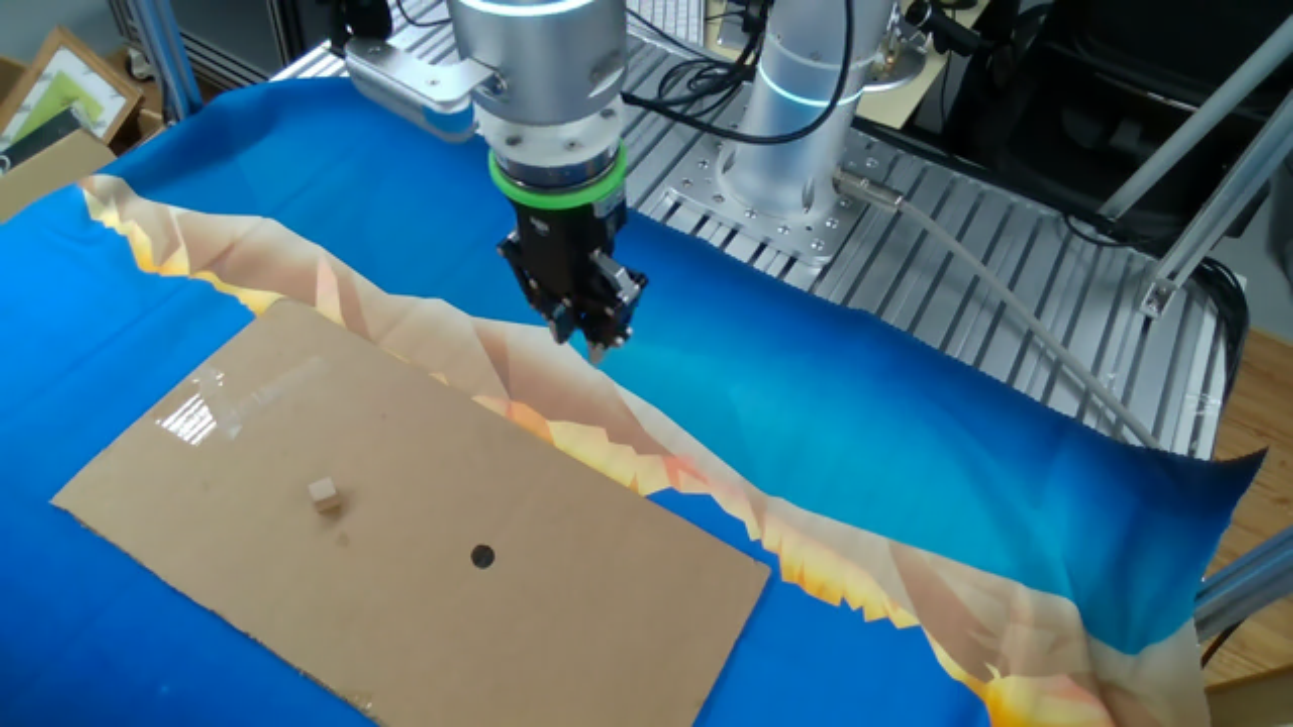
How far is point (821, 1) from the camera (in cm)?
93.0
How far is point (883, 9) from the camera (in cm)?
94.0
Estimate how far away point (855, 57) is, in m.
0.975
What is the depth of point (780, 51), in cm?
99.5
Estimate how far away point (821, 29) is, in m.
0.948
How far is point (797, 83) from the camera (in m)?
1.004
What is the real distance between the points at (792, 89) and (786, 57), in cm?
3.7
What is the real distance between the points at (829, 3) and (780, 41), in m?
0.075
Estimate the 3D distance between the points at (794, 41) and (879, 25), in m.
0.088
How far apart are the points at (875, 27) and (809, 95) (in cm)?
9.9
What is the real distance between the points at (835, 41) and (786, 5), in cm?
6.5
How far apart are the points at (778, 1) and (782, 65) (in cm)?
6.6
